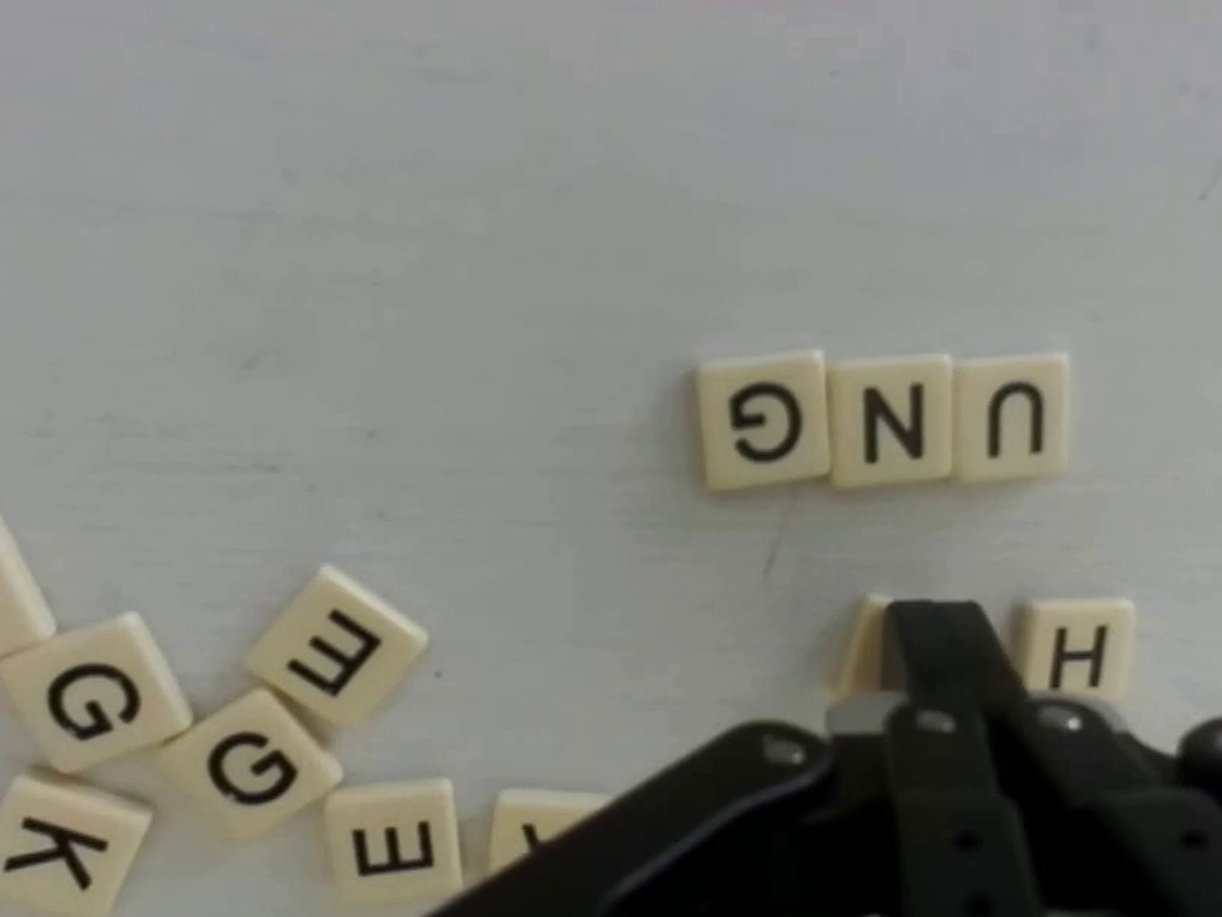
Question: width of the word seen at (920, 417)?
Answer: About 18 millimeters.

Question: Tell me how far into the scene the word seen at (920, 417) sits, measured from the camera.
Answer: Approximately 163 millimeters.

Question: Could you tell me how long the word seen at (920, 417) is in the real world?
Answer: I make the word seen at (920, 417) about 56 millimeters.

